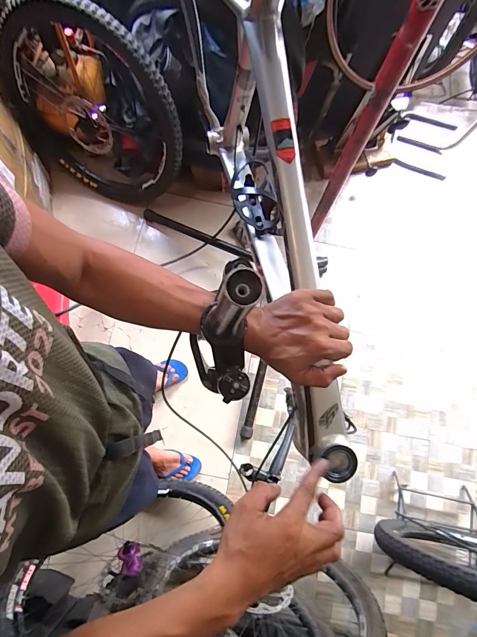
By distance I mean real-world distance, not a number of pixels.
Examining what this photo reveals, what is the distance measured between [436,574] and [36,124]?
204.6 cm

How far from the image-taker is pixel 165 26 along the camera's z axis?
1.199 meters

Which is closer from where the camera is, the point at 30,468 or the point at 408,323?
the point at 30,468

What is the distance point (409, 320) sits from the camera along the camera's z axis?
1.585 m

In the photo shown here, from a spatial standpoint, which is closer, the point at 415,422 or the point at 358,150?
the point at 358,150

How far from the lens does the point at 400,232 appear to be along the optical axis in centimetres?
176.9

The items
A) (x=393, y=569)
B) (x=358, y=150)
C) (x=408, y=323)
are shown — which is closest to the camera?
(x=358, y=150)

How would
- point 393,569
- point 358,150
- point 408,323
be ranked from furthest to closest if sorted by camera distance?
point 408,323, point 393,569, point 358,150

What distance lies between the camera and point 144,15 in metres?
1.220

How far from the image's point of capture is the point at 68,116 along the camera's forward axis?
51.46 inches

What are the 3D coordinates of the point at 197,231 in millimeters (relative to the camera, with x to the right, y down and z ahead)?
(-182, -367, 1543)

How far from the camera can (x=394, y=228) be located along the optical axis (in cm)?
177.1

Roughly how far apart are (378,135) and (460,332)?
3.024 feet

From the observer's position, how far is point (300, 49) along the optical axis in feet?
3.919

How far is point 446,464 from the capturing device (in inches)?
55.19

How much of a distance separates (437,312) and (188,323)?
1507 millimetres

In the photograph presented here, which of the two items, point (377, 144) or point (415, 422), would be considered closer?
point (415, 422)

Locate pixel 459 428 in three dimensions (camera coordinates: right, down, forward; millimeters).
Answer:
(933, 475, 1451)

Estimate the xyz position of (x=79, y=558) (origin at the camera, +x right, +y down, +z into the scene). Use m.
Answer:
(-0.472, 0.715, 0.945)

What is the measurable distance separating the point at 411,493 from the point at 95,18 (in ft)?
6.262

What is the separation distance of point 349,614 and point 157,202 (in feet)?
6.088

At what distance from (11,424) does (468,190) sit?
2.106 metres

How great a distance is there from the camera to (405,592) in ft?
4.147
